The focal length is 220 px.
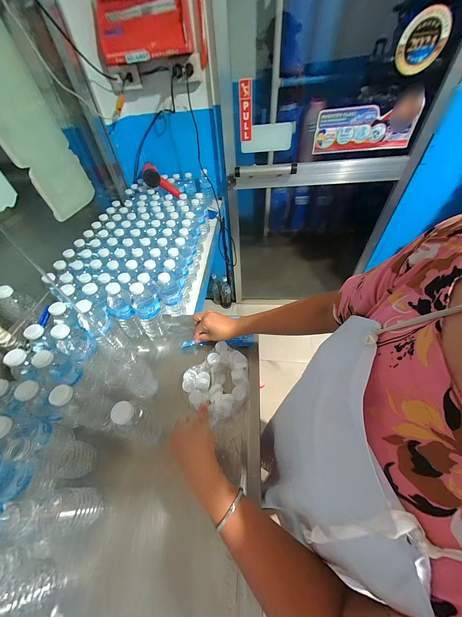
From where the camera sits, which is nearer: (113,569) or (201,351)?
(113,569)

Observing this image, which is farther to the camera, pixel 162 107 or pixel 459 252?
pixel 162 107

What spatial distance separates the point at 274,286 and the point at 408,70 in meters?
1.44

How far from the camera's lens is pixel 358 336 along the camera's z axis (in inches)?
10.29

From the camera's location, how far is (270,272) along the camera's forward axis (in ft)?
6.79

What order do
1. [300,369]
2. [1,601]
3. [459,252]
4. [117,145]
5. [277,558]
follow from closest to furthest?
[459,252] → [277,558] → [1,601] → [117,145] → [300,369]

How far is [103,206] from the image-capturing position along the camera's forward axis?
3.415 feet

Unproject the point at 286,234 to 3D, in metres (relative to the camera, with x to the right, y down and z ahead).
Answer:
(0.606, -0.802, 2.378)

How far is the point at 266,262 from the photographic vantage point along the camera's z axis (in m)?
2.08

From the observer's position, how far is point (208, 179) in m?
1.10

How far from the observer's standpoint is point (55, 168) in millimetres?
679

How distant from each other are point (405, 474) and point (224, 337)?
1.330ft

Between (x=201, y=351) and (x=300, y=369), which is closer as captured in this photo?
(x=201, y=351)

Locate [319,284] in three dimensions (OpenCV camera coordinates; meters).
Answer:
(0.856, -0.234, 2.134)

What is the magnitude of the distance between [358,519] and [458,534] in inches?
2.40

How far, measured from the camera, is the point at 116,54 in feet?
2.60

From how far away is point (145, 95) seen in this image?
94.8 centimetres

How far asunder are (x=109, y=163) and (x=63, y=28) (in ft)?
1.21

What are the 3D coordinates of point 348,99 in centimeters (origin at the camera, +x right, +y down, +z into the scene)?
(92.9, -165.3, 175.1)

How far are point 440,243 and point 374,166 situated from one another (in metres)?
1.13

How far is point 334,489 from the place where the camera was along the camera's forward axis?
19.8 cm

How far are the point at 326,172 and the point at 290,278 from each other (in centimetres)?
110.9

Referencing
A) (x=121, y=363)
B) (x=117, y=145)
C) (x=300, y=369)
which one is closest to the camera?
(x=121, y=363)
